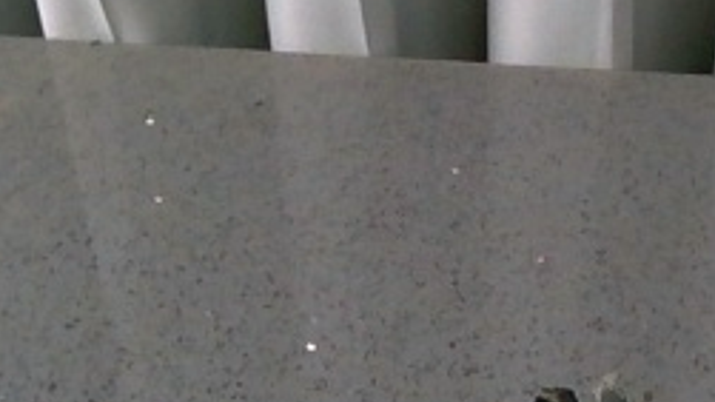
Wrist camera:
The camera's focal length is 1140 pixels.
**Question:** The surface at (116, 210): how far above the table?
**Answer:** roughly 0.0 cm

